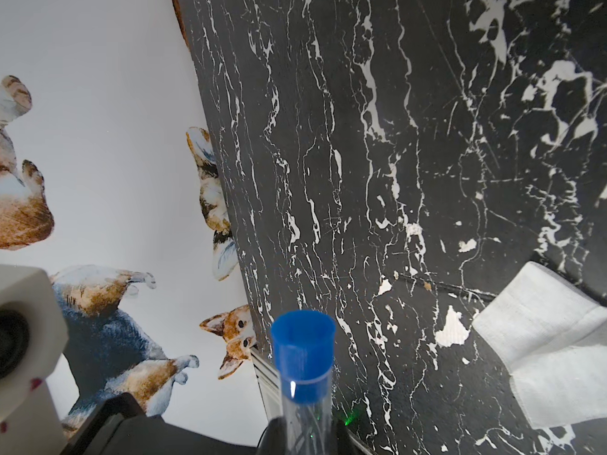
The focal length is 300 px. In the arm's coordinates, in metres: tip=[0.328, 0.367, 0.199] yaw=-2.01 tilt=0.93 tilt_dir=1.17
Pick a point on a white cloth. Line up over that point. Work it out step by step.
White cloth: at (583, 374)
Spot straight below the gripper: (548, 260)
Gap right in the picture ≈ 0.040 m
Gap up in the picture ≈ -0.049 m
Picture right, in the arm's axes = (cos(yaw), sin(yaw)) = (cos(-2.01), sin(-2.01)) = (-0.425, -0.905)
Picture up, in the arm's axes = (-sin(yaw), cos(yaw)) = (0.905, -0.425)
Move = gap right × picture right + gap up × picture up = 0.040 × (-0.425, -0.905) + (-0.049) × (0.905, -0.425) = (-0.061, -0.015) m
New position = tip + move = (0.328, 0.367) + (-0.061, -0.015) = (0.267, 0.352) m
Distance to move = √((-0.061)² + (-0.015)²) = 0.063 m
Lined up already (within 0.02 m)? 0.063 ≥ 0.02, so no
